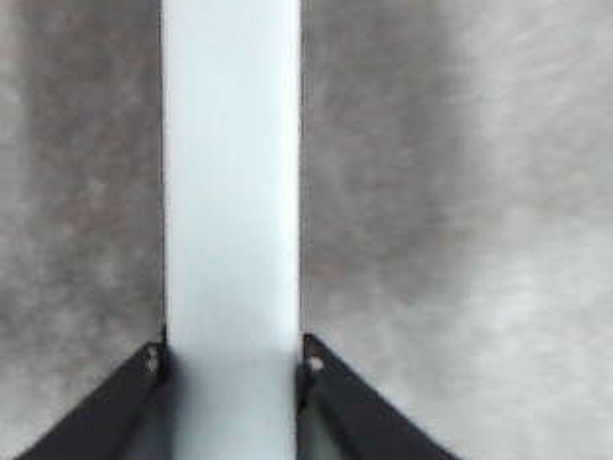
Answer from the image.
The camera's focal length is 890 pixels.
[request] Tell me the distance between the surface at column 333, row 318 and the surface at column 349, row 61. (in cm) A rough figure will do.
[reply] 4 cm
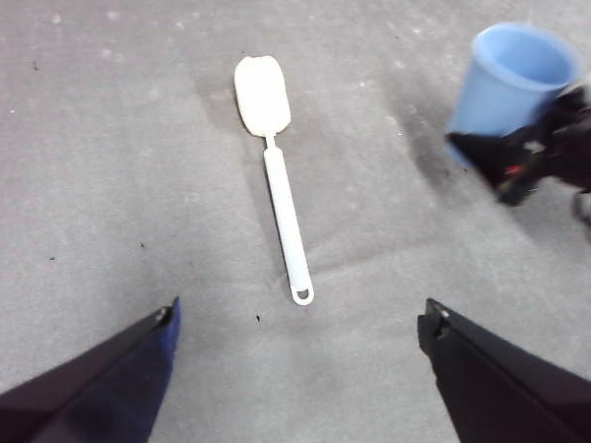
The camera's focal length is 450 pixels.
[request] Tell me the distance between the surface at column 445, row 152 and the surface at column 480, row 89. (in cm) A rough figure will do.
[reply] 15 cm
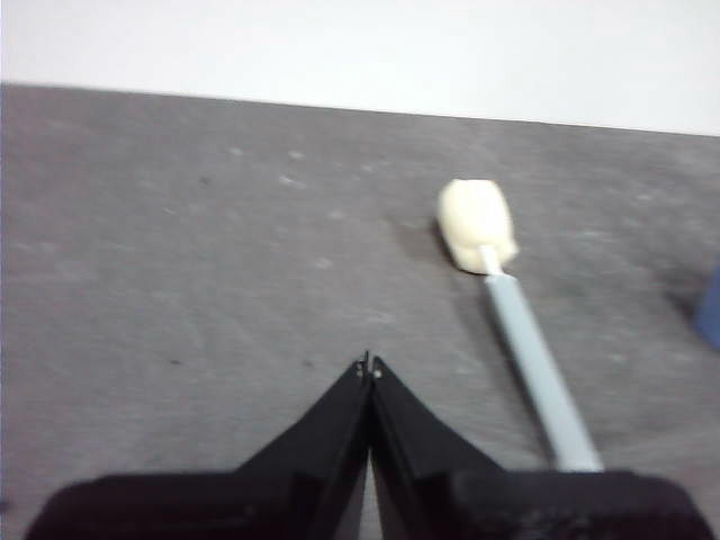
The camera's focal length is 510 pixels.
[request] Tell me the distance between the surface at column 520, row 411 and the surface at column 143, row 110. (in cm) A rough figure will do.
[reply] 55 cm
